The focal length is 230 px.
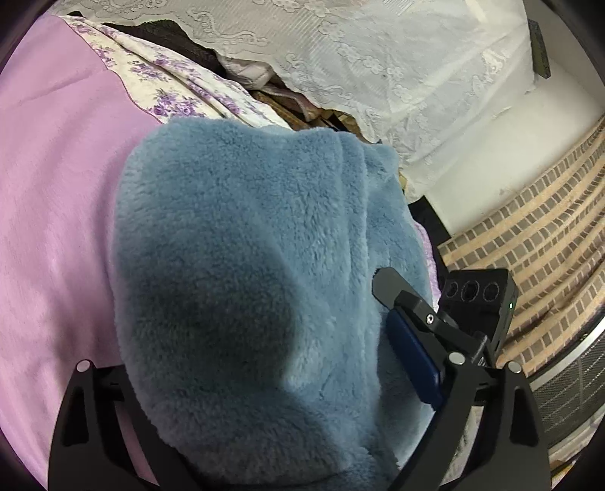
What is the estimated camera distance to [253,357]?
61mm

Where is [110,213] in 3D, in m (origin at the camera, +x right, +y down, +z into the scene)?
(-0.111, -0.020, 0.102)

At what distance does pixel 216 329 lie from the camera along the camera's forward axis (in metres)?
0.060

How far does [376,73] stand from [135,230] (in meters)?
0.549

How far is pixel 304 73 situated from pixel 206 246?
0.473 meters

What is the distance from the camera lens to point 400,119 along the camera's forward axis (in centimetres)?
47.3

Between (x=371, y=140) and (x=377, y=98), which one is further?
(x=371, y=140)

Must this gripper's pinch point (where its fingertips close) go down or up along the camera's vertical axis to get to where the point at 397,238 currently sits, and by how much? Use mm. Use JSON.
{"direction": "up", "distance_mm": 41}

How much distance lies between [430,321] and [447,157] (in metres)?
0.908

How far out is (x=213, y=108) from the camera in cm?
23.9

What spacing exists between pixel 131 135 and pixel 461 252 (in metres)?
0.915

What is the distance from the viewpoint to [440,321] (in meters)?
0.103

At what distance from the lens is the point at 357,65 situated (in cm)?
36.9

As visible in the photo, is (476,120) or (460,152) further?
(460,152)

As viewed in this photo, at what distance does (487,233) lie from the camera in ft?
2.085

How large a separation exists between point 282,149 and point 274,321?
0.066m

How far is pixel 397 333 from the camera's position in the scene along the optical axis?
0.317 feet

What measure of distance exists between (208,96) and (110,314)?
0.272 metres

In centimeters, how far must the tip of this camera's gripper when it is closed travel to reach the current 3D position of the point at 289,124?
45.1

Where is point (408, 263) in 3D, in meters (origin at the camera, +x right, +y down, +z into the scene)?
(0.066, 0.009, 0.129)

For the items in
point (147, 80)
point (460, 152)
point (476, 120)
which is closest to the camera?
point (147, 80)

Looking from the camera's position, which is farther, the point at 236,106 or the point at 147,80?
the point at 236,106

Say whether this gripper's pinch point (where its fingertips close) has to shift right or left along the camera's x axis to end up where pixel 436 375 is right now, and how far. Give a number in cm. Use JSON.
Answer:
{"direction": "right", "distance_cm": 5.2}

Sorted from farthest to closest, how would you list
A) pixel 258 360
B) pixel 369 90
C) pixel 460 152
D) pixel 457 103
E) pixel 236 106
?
pixel 460 152 → pixel 457 103 → pixel 369 90 → pixel 236 106 → pixel 258 360

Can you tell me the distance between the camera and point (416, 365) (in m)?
0.079

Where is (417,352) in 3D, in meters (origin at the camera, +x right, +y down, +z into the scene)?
(0.049, 0.044, 0.081)

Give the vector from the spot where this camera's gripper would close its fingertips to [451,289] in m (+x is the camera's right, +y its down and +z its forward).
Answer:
(0.153, 0.007, 0.065)
